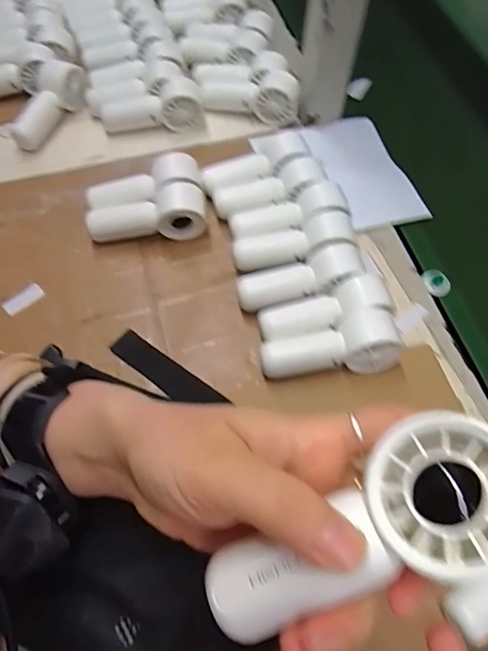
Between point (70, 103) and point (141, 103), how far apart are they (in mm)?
86

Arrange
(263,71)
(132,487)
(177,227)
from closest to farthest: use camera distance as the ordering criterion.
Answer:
(132,487), (177,227), (263,71)

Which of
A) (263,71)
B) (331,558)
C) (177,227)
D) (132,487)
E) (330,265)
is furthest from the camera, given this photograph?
(263,71)

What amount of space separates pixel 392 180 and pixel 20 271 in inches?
15.98

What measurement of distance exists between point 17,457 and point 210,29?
1.841ft

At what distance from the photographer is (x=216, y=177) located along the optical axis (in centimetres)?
46.5

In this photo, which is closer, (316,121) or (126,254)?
(126,254)

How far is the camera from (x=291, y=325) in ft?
1.277

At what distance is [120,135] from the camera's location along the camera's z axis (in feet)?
1.716

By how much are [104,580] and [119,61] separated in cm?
53.8

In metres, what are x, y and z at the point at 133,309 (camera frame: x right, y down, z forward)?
(-0.098, -0.015, 0.423)

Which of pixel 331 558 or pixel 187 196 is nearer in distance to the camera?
pixel 331 558

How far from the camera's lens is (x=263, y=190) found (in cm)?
45.7

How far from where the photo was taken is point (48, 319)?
42.1cm

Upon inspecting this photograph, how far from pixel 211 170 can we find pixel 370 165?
193 mm

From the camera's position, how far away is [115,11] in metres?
0.596

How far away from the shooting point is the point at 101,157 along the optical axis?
1.672 ft

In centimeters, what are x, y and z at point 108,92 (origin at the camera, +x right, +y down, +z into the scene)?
(-15.1, -26.0, 53.1)

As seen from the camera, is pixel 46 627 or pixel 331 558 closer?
pixel 331 558

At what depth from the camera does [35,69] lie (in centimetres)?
52.3

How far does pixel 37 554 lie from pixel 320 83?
490mm

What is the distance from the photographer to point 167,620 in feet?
0.846

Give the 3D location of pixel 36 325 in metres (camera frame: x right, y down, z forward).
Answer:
(-0.183, 0.000, 0.419)
